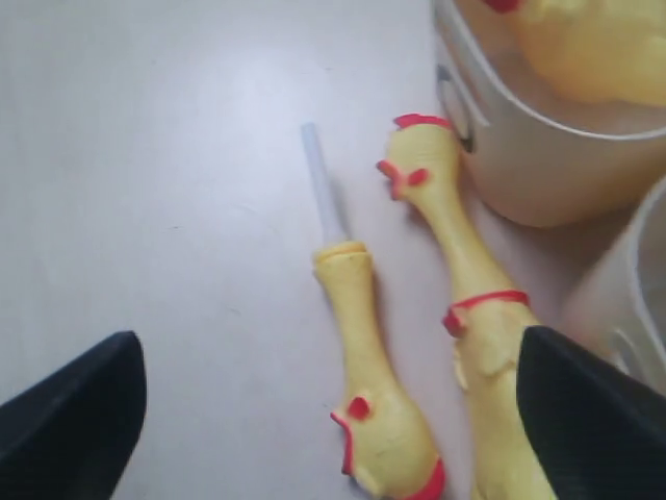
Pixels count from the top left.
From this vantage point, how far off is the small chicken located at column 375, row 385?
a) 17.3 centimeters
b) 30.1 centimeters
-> b)
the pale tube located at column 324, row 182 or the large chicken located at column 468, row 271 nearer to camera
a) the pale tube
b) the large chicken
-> b)
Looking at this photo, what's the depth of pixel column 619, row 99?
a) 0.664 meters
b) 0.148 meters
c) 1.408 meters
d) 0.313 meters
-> d)
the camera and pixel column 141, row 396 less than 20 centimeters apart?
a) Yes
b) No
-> a)
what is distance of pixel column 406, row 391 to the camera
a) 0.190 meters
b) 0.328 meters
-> b)
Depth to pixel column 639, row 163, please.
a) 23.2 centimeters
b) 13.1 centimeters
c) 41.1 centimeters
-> a)
